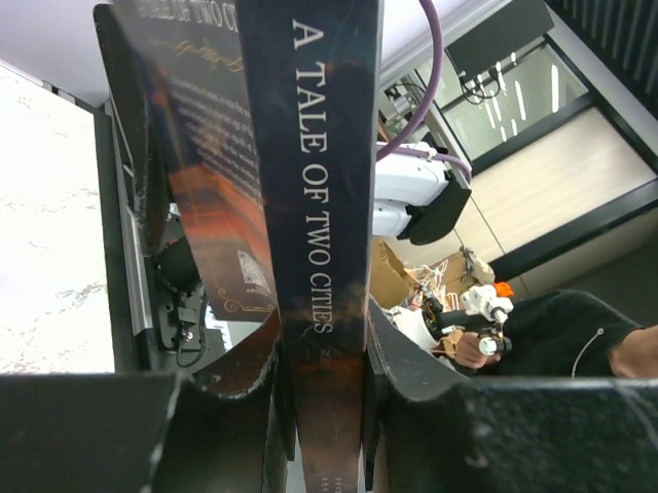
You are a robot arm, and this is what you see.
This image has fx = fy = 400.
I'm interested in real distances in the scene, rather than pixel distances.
The estimated distance from point (371, 370) to point (451, 281) is 3.55 metres.
The estimated distance from point (268, 420) to point (473, 248) is 3.93 metres.
The estimated distance from point (528, 74) to point (96, 269) is 4.54 metres.
The photo places point (268, 420) at a depth of 0.08 metres.
From the viewpoint, point (558, 242) is farther than point (96, 269) by approximately 3.06 metres.
